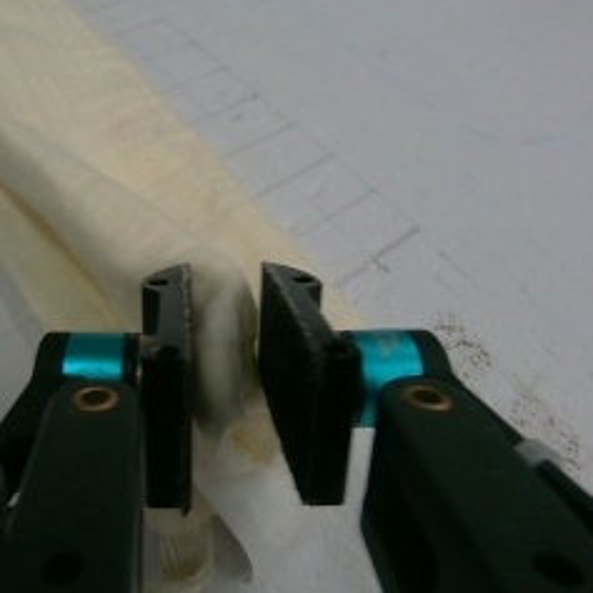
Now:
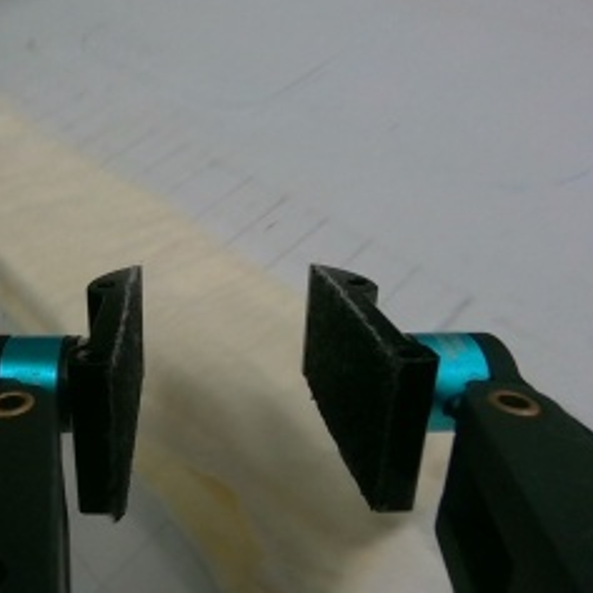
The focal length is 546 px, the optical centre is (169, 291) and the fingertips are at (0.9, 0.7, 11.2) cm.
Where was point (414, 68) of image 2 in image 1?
[418, 0]
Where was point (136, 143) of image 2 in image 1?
[116, 2]
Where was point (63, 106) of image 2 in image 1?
out of view
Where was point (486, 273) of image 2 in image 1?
[440, 209]
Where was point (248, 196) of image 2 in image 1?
[221, 84]
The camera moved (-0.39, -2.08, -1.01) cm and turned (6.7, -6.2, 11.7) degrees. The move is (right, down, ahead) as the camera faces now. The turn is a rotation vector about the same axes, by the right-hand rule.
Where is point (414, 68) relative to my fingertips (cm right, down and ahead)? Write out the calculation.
Match in image 1: (418, 0)
Lens distortion: small
Without the rotation = (418, 0) rotated by (-6.7, 6.2, -11.7) degrees = (417, 16)
Disparity in y = 16 - 68 = -52 px
Pixels from centre = 16 - 291 = -275 px
Depth = (focal length × move down - pixels from centre × move ahead) / disparity = (546 × (-2.08) - (-275) × (-1.01)) / (-52) = (-1135.68 - 277.75) / (-52) = -1413.43 / (-52) = 27.2 cm
Right of the camera ≈ 12.3 cm
Down from the camera ≈ -11.3 cm
Offset = (right, down, depth) - fingertips = (12.3, -11.3, 27.2) - (0.9, 0.7, 11.2) = (11.4, -12.0, 16.0) cm
If I closed now, would that point be between the fingertips? no
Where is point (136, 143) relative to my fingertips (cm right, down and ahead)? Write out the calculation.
Match in image 1: (116, 2)
Lens distortion: small
Without the rotation = (116, 2) rotated by (-6.7, 6.2, -11.7) degrees = (128, 91)
Disparity in y = 91 - 143 = -52 px
Pixels from centre = 91 - 291 = -200 px
Depth = (focal length × move down - pixels from centre × move ahead) / disparity = (546 × (-2.08) - (-200) × (-1.01)) / (-52) = (-1135.68 - 202) / (-52) = -1337.68 / (-52) = 25.7 cm
Right of the camera = (x - centre x) × depth / focal length = (136 - 169) × 25.7 / 546 = -1.6 cm
Down from the camera = (y - centre y) × depth / focal length = (143 - 291) × 25.7 / 546 = -7.0 cm
Offset = (right, down, depth) - fingertips = (-1.6, -7.0, 25.7) - (0.9, 0.7, 11.2) = (-2.5, -7.7, 14.5) cm
If I closed now, would that point be between the fingertips? no
